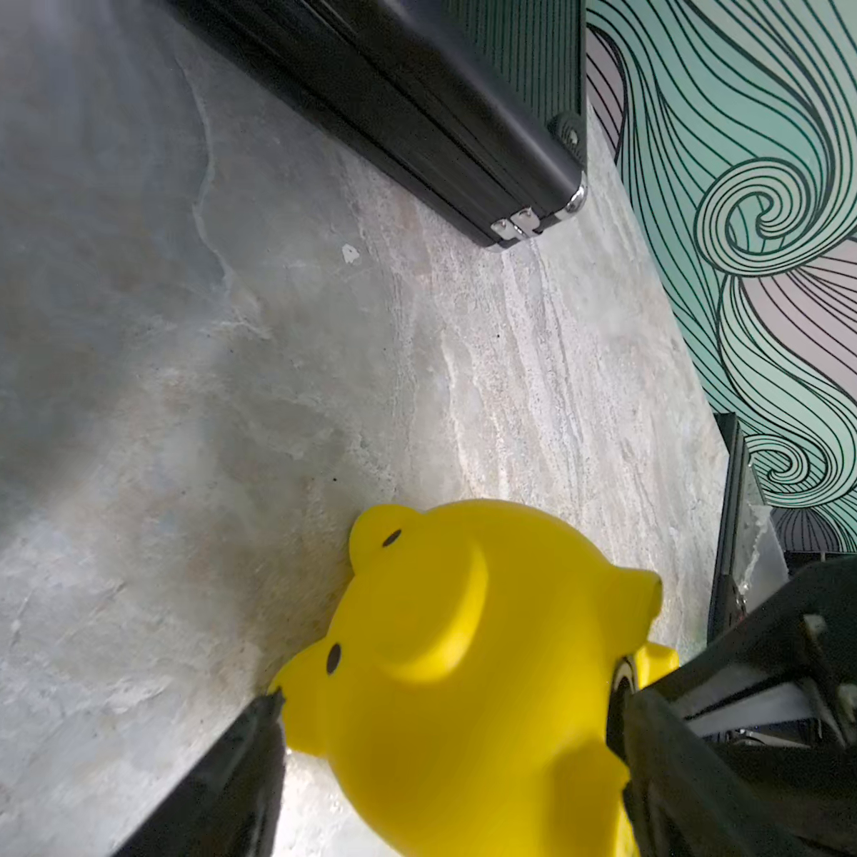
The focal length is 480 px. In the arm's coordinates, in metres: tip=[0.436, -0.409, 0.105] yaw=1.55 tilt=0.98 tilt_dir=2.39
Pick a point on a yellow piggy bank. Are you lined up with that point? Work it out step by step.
Yellow piggy bank: at (446, 694)
Spot straight below the gripper: (256, 642)
Offset right in the image ~ 0.014 m
Offset up in the image ~ -0.004 m
Image right, in the arm's axes = (cos(yaw), sin(yaw)) = (cos(1.55), sin(1.55)) = (0.021, 1.000)
Image up, in the arm's axes = (-sin(yaw), cos(yaw)) = (-1.000, 0.021)
Move = offset right * image right + offset up * image up = 0.014 * (0.021, 1.000) + (-0.004) * (-1.000, 0.021) = (0.004, 0.014) m
Goal = tip + move = (0.436, -0.409) + (0.004, 0.014) = (0.440, -0.395) m
Distance to move = sqrt(0.004**2 + 0.014**2) = 0.015 m
Lined up (within 0.02 m)? 0.015 < 0.02, so yes
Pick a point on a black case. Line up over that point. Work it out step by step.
Black case: at (446, 87)
Spot straight below the gripper: (256, 642)
Offset right in the image ~ 0.034 m
Offset up in the image ~ 0.189 m
Image right, in the arm's axes = (cos(yaw), sin(yaw)) = (cos(1.55), sin(1.55)) = (0.021, 1.000)
Image up, in the arm's axes = (-sin(yaw), cos(yaw)) = (-1.000, 0.021)
Move = offset right * image right + offset up * image up = 0.034 * (0.021, 1.000) + 0.189 * (-1.000, 0.021) = (-0.188, 0.038) m
Goal = tip + move = (0.436, -0.409) + (-0.188, 0.038) = (0.248, -0.371) m
Distance to move = sqrt((-0.188)**2 + 0.038**2) = 0.192 m
Lined up before the move (within 0.02 m)? 0.192 >= 0.02, so no
